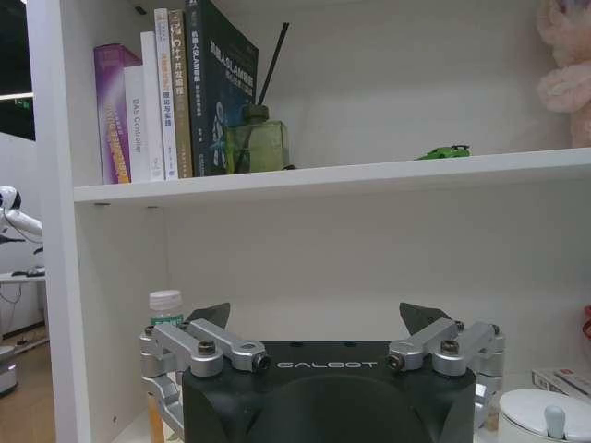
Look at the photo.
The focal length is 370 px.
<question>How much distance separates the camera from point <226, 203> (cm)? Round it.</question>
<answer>65</answer>
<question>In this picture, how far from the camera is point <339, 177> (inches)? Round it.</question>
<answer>16</answer>
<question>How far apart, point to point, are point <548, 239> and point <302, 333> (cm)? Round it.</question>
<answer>45</answer>
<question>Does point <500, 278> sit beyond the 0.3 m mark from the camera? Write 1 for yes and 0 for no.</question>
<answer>1</answer>
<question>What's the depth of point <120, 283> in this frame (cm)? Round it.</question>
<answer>54</answer>
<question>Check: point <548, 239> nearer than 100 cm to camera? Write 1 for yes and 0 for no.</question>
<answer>1</answer>
